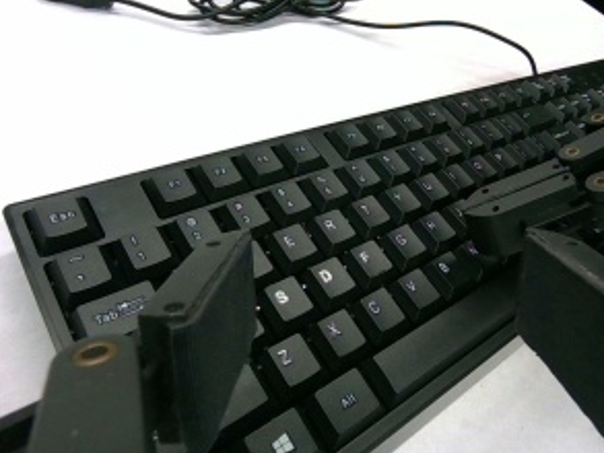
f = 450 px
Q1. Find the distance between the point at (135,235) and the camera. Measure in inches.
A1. about 6.2 in

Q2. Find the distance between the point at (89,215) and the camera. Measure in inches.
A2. about 6.5 in

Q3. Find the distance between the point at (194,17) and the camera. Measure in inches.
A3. about 10.9 in

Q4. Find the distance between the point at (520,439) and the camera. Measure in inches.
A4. about 6.3 in

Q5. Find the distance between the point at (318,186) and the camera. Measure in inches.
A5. about 7.4 in

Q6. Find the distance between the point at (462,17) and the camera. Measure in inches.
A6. about 15.0 in

